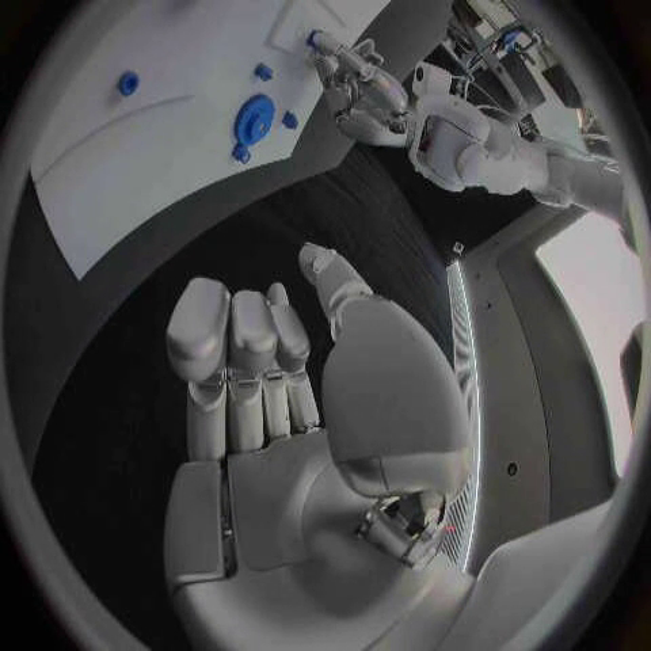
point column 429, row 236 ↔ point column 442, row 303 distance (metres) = 0.98
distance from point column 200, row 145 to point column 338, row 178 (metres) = 1.43
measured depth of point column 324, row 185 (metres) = 1.15
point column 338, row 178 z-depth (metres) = 1.29
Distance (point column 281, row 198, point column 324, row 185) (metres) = 0.43
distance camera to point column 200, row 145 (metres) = 0.14
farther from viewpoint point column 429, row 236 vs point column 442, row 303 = point column 429, row 236
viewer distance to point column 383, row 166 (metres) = 2.12
